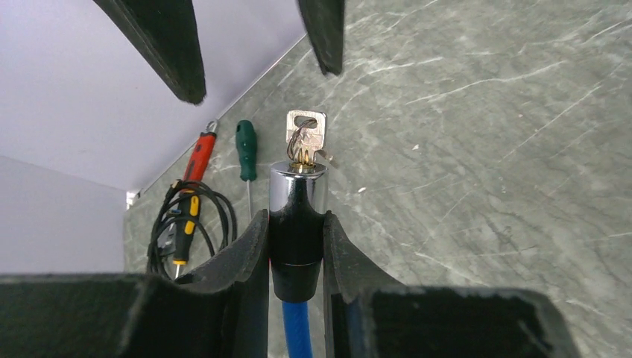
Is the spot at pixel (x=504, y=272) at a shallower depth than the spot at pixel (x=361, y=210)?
yep
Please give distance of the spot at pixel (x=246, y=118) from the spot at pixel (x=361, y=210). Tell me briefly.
Somewhere around 25.1 cm.
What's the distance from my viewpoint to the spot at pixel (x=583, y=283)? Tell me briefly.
It's roughly 21.0 cm from the lens.
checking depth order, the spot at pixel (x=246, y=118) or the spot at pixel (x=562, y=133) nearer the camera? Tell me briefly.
I'd say the spot at pixel (x=562, y=133).
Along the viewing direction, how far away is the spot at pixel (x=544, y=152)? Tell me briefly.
The camera is 24.7 cm from the spot at pixel (x=544, y=152).
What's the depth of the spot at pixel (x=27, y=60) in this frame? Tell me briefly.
Its depth is about 41.8 cm.
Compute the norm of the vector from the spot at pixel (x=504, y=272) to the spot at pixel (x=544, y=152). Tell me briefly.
About 9.8 cm.
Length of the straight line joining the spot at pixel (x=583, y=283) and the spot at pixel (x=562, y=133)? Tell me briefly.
roughly 11.0 cm
